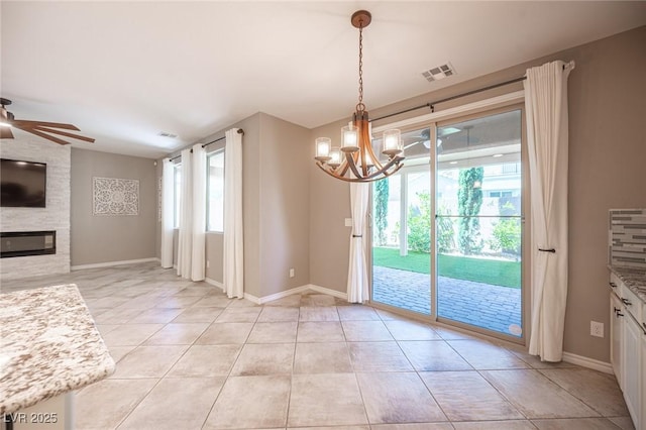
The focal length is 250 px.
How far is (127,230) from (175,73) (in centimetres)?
537

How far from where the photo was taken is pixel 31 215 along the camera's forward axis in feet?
16.4

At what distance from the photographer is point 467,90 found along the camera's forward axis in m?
2.73

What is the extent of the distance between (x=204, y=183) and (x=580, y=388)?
212 inches

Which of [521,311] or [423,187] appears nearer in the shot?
[521,311]

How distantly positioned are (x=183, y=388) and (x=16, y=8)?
3.01 meters

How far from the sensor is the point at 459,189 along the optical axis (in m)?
2.90

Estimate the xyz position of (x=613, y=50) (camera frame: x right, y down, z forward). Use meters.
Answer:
(2.38, -1.34, 2.07)

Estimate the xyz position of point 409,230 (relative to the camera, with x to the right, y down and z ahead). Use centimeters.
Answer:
(115, 21, 338)

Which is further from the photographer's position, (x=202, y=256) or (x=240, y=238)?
(x=202, y=256)

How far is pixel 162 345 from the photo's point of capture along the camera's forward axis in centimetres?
249

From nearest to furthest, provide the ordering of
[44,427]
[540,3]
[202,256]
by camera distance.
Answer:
[44,427] → [540,3] → [202,256]

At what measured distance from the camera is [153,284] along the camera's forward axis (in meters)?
4.62

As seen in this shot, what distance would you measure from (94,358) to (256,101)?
3233 millimetres

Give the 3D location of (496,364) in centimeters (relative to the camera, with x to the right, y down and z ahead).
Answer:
(150, 130, 219)

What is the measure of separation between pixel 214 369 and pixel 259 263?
5.36 ft

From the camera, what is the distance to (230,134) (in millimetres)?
3951

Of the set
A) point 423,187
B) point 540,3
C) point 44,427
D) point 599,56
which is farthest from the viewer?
point 423,187

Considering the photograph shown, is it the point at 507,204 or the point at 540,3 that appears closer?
the point at 540,3

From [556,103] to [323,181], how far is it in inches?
111

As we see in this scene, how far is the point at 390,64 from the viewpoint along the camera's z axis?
2484 millimetres

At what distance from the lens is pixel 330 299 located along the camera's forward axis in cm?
383

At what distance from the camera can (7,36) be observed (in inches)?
82.6
